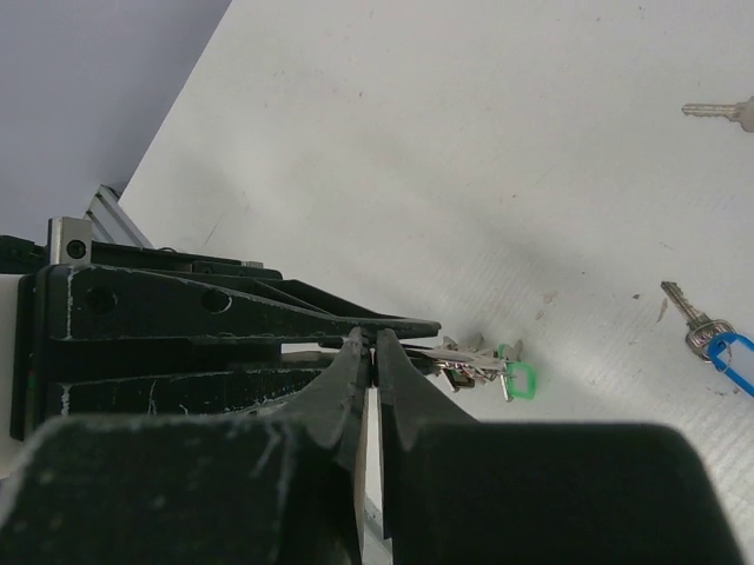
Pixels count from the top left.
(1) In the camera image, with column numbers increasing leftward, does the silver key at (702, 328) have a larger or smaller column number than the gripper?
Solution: smaller
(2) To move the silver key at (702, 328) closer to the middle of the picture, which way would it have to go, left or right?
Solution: left
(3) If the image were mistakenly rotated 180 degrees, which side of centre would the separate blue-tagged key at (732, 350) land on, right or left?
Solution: left
